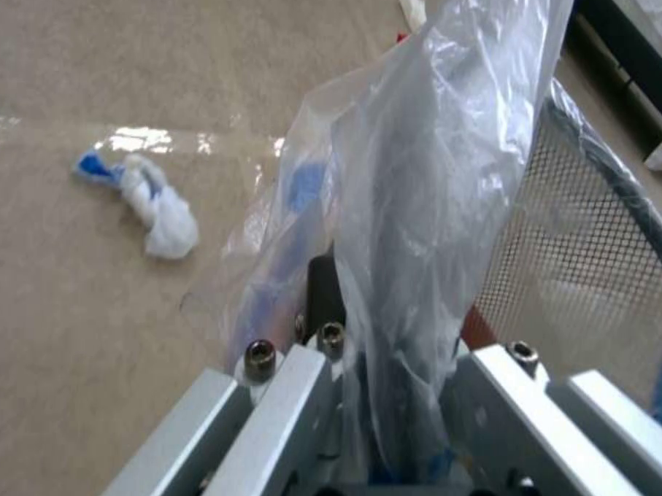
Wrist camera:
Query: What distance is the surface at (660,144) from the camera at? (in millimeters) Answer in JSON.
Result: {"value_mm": 2098}
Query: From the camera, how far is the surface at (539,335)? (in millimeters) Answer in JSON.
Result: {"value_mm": 201}
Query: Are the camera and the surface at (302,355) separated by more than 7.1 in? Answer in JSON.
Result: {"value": false}
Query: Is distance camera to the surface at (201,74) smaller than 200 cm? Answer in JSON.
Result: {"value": true}
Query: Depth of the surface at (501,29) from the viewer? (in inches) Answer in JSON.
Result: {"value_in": 3.9}
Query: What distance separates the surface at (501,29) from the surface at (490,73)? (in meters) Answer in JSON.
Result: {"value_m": 0.012}
